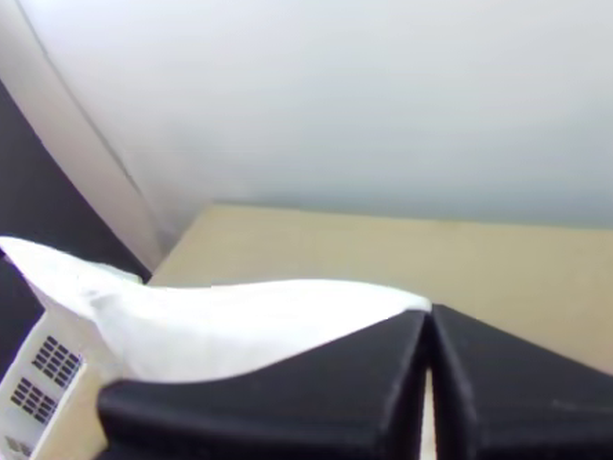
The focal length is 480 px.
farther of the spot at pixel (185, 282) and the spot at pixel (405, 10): The spot at pixel (185, 282).
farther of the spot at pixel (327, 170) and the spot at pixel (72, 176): The spot at pixel (72, 176).
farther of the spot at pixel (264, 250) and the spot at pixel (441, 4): The spot at pixel (264, 250).
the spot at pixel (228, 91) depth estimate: 0.798m.
